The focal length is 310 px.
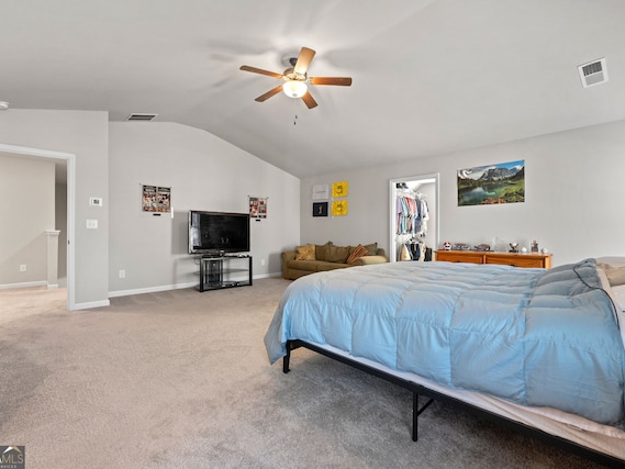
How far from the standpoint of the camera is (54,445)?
149 centimetres

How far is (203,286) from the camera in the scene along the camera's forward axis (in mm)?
5396

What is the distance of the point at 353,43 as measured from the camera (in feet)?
9.77

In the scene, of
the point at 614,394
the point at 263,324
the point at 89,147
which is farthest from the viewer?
the point at 89,147

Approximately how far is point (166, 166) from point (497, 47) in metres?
4.96

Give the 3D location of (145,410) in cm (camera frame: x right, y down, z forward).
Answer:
(-98, 103, 181)

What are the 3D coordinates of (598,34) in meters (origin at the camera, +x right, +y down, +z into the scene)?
(2.33, -1.64, 2.60)

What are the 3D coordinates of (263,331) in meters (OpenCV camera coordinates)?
(-0.52, 1.00, 3.22)

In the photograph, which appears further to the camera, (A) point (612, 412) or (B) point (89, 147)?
(B) point (89, 147)

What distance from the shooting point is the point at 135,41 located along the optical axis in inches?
101

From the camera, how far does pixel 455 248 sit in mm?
4839

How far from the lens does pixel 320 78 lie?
298 centimetres

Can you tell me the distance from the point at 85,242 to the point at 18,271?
2715 millimetres

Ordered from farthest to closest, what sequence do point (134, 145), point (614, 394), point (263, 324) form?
point (134, 145)
point (263, 324)
point (614, 394)

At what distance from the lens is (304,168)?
22.2 ft

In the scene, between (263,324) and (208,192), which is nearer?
(263,324)

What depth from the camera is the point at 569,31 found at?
2586 mm

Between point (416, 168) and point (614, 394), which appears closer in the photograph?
point (614, 394)

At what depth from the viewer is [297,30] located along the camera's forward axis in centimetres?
274

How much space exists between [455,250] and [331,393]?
3466 mm

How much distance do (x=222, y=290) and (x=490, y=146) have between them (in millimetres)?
4779

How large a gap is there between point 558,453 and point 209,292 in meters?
4.67

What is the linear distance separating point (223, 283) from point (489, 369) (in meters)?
5.01
